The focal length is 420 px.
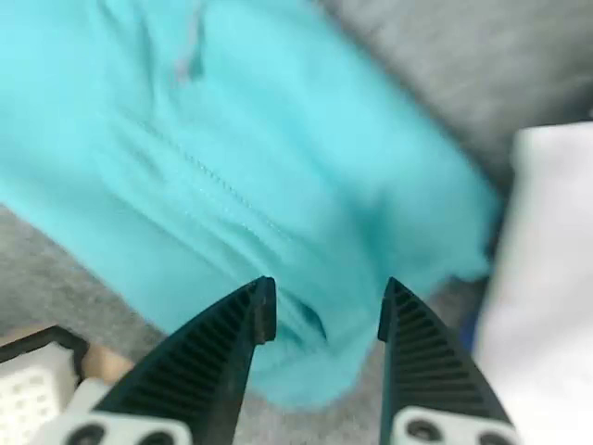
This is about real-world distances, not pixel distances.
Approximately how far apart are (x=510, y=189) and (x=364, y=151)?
0.194ft

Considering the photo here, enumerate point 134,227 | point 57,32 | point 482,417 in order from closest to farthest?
point 482,417
point 57,32
point 134,227

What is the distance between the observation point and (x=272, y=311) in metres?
0.125

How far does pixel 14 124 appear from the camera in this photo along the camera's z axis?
0.144 metres

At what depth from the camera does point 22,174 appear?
5.95 inches

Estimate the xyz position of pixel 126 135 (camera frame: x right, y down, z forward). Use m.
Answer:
(-0.062, -0.030, 0.145)

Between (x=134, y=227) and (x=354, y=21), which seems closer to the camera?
(x=354, y=21)

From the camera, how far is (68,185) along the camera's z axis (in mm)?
153

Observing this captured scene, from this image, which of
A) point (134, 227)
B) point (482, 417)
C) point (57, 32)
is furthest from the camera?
point (134, 227)

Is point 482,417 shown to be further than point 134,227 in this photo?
No

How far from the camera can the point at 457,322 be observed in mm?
185

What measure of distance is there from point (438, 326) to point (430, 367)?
0.016 meters

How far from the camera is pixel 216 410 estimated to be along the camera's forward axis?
0.084 m

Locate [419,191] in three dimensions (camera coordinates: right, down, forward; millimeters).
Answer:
(41, -11, 149)

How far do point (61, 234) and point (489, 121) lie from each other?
162 millimetres

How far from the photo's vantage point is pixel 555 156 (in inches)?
4.61

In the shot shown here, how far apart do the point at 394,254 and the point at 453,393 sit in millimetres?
71

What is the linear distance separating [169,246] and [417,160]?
96 millimetres

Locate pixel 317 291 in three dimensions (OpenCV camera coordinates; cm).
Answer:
(0.4, 2.6, 15.6)

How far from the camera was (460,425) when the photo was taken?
74 millimetres

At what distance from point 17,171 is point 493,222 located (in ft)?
0.568

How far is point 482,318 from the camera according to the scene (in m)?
0.151

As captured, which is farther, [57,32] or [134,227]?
[134,227]
